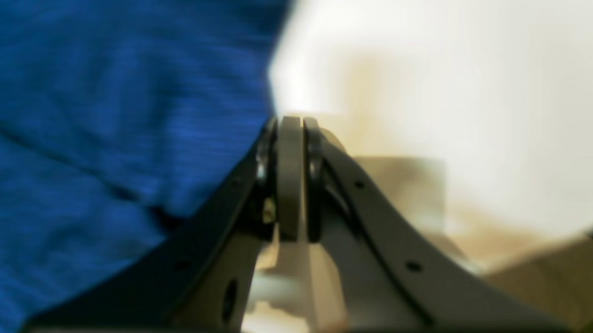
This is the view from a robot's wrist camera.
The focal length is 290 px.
Could you tell me how far apart pixel (509, 4) and pixel (395, 90) really are?
Options: 59 mm | 128 mm
59 mm
Could you tell me how far apart pixel (221, 142) and pixel (363, 152) really are?
Options: 31 mm | 66 mm | 138 mm
66 mm
Could you tell me how far apart pixel (158, 159) and pixel (331, 188) really are?
Options: 677 mm | 168 mm | 84 mm | 338 mm
84 mm
please estimate depth for pixel (158, 159)
Options: 128 mm | 193 mm | 85 mm | 292 mm
128 mm
Check if pixel (331, 188) is closer to camera than pixel (221, 142).
Options: No | Yes
Yes
What's the camera's distance to pixel (363, 152)?
Options: 271 mm | 136 mm
136 mm
Are the camera and pixel (439, 5) separated by more than 60 mm?
Options: No | Yes
Yes
